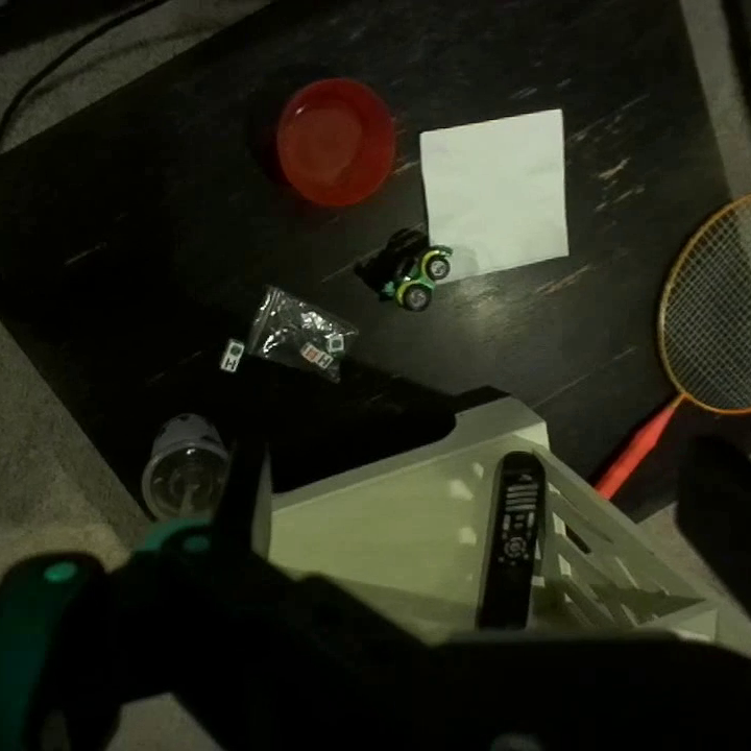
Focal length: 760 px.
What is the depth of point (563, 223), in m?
0.897
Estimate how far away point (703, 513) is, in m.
0.151
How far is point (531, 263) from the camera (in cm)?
90.7
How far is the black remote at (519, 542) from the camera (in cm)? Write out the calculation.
True span ≈ 6.5 cm
Opposite edges: (487, 538), (542, 545)
Span in the image = √((542 − 487)² + (545 − 538)²) = 55 px
Depth = focal length × true span / span in the image = 760 × 6.5 / 55 = 89.8 cm
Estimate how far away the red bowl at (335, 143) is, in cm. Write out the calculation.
True span ≈ 12.6 cm
Opposite edges: (335, 77), (335, 207)
Span in the image = 207 − 77 = 130 px
Depth = focal length × true span / span in the image = 760 × 12.6 / 130 = 73.7 cm
